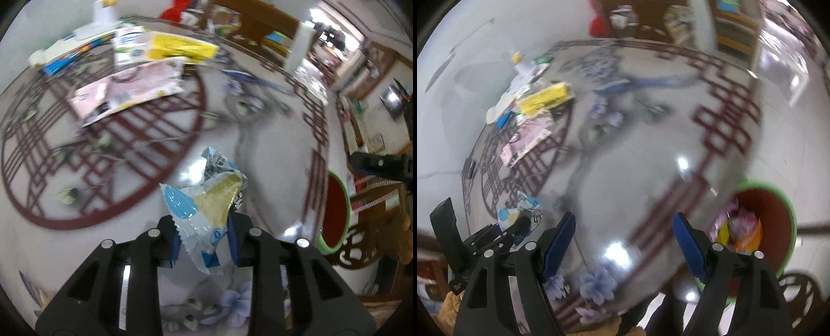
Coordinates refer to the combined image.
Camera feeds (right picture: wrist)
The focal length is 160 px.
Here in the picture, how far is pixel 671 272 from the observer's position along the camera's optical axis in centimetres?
17.3

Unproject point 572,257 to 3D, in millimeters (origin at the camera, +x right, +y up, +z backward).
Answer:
(-81, -131, -217)

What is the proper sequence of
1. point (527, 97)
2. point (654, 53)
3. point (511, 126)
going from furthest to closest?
point (511, 126) → point (654, 53) → point (527, 97)

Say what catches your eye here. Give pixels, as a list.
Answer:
- green-rimmed red bin (775, 221)

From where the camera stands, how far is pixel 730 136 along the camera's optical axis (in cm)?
19.5

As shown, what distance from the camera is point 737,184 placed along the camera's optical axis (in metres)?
0.181

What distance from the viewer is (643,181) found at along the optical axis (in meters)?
0.219

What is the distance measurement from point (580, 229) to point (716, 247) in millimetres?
201

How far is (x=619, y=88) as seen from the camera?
0.289 meters

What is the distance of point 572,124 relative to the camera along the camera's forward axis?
297 millimetres

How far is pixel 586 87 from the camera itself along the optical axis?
0.325 m

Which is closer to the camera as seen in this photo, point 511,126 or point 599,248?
point 599,248

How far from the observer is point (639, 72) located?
0.949 ft

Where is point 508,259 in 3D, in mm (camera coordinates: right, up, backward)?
(-64, -47, -62)

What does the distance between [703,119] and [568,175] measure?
24.0 cm

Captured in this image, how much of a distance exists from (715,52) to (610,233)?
1.467ft

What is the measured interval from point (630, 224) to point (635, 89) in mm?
241

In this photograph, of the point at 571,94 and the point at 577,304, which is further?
the point at 571,94
